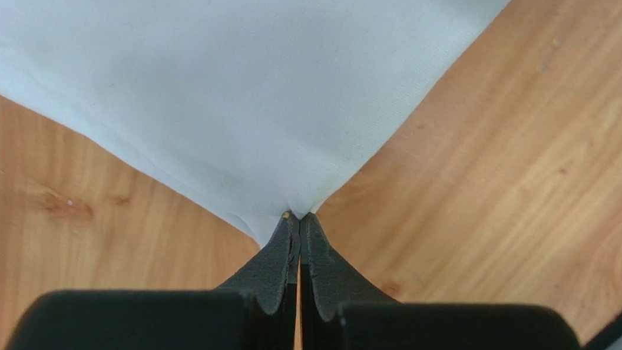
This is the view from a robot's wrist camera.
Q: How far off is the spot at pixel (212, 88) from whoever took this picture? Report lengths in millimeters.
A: Looks like 152 mm.
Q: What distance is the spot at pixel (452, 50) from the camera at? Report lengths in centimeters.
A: Roughly 14.8 cm from the viewpoint.
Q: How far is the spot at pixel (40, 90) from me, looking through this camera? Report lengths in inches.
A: The spot at pixel (40, 90) sits about 6.2 in away.
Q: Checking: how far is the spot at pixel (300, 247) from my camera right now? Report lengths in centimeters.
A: 10.6 cm.
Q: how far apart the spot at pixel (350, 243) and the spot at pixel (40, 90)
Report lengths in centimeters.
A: Close to 15.3 cm.
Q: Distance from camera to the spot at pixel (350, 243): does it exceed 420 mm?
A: no
